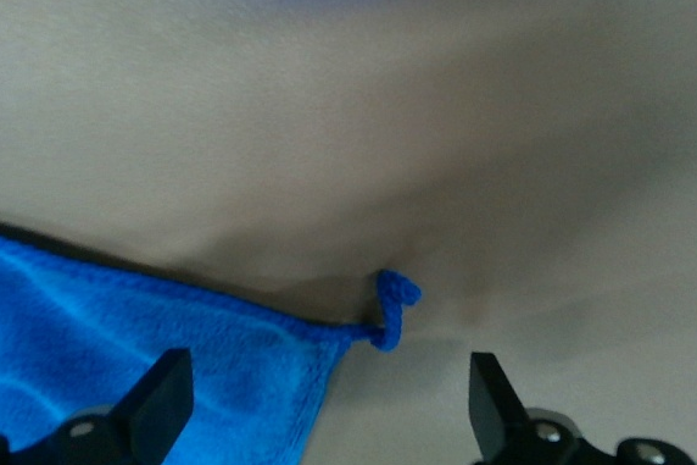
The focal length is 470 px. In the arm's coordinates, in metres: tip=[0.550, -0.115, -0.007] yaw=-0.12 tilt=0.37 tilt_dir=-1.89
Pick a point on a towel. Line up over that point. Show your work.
Towel: pixel (68, 331)
Going straight down, the gripper lands at: (335, 361)
Gap right in the picture ≈ -0.088 m
Gap up in the picture ≈ 0.016 m
Picture right, in the arm's axes = (cos(yaw), sin(yaw)) = (cos(-0.12), sin(-0.12)) = (0.993, -0.120)
Picture up, in the arm's axes = (-sin(yaw), cos(yaw)) = (0.120, 0.993)
Move = gap right × picture right + gap up × picture up = -0.088 × (0.993, -0.120) + 0.016 × (0.120, 0.993) = (-0.085, 0.026) m
Goal = tip + move = (0.550, -0.115) + (-0.085, 0.026) = (0.465, -0.089) m
Length of the move = √((-0.085)² + 0.026²) = 0.089 m
Lined up to begin with (within 0.02 m)? 0.089 ≥ 0.02, so no
